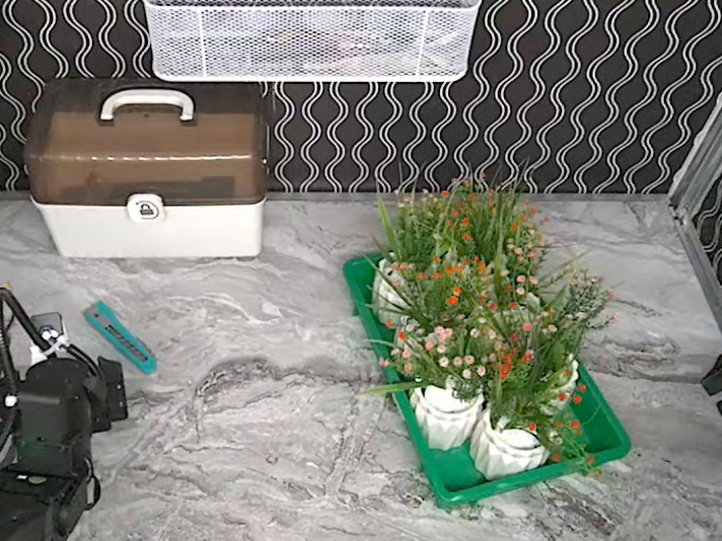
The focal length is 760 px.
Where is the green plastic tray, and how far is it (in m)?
(593, 432), 0.950 m
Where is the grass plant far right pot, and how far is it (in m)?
(525, 416), 0.885 m
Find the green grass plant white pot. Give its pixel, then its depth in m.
(419, 239), 1.005 m
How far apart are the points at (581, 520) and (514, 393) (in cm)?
18.1
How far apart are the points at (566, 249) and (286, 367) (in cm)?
48.0
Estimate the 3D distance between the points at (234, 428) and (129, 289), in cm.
27.8
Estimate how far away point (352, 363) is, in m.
1.03
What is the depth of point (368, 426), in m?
0.97
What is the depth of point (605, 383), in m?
1.02
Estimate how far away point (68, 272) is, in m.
1.13
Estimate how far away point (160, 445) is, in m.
0.96
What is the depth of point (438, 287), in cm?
92.6
